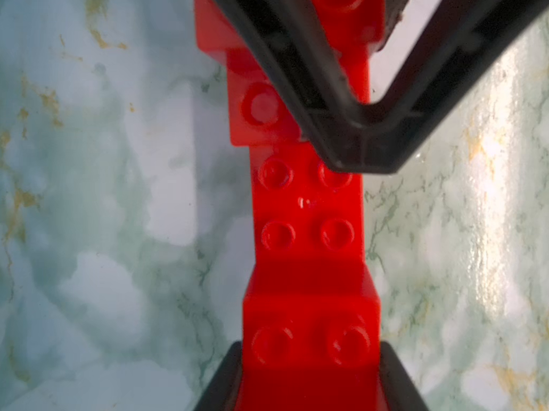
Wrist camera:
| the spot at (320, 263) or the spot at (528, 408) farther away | The spot at (528, 408). |
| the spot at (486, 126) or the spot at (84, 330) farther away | The spot at (84, 330). |
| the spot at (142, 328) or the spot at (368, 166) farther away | The spot at (142, 328). |
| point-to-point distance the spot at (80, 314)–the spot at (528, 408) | 18.8cm. |
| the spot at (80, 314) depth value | 15.4cm. |
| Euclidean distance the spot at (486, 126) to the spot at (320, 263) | 9.2cm. |
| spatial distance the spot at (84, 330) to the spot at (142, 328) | 2.3cm. |
